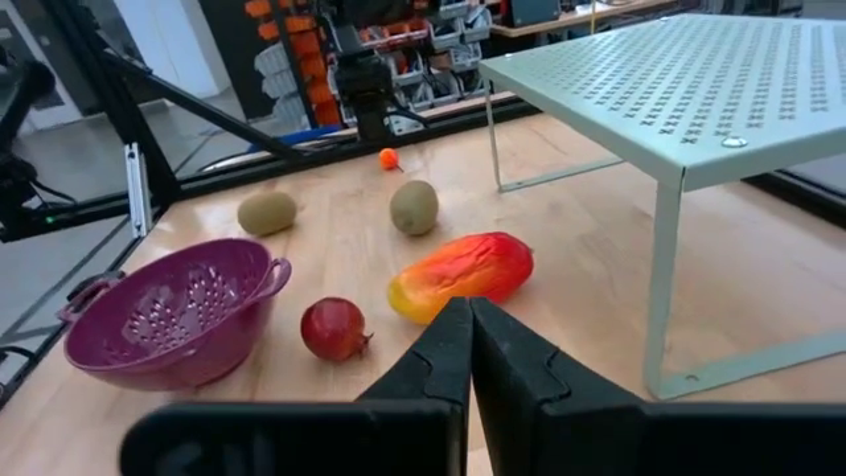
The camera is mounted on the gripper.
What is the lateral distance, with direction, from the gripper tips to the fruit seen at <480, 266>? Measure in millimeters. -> 31 mm right
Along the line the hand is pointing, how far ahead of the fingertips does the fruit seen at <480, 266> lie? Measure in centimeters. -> 20.7 cm
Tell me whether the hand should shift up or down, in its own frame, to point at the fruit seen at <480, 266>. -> down
